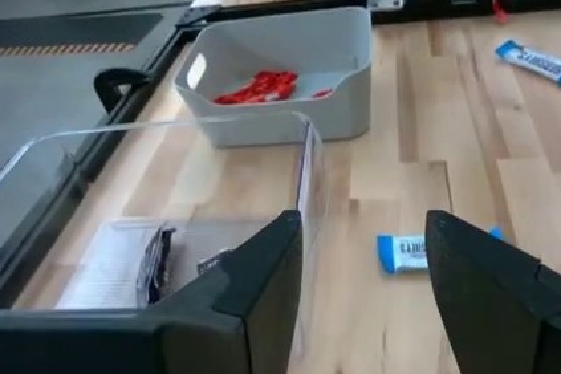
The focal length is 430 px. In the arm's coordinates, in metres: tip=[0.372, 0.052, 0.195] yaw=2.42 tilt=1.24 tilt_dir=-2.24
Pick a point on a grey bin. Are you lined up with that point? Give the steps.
Grey bin: at (314, 43)
Going straight down, the gripper lands: below the picture
Gap right in the picture ≈ -0.042 m
Gap up in the picture ≈ 0.400 m
Picture right, in the arm's axes = (cos(yaw), sin(yaw)) = (cos(2.42), sin(2.42)) = (-0.751, 0.661)
Picture up, in the arm's axes = (-sin(yaw), cos(yaw)) = (-0.661, -0.751)
Move = gap right × picture right + gap up × picture up = -0.042 × (-0.751, 0.661) + 0.400 × (-0.661, -0.751) = (-0.233, -0.328) m
New position = tip + move = (0.372, 0.052) + (-0.233, -0.328) = (0.139, -0.276) m
Length of the move = √((-0.233)² + (-0.328)²) = 0.402 m
Lined up (within 0.02 m)? 0.402 ≥ 0.02, so no
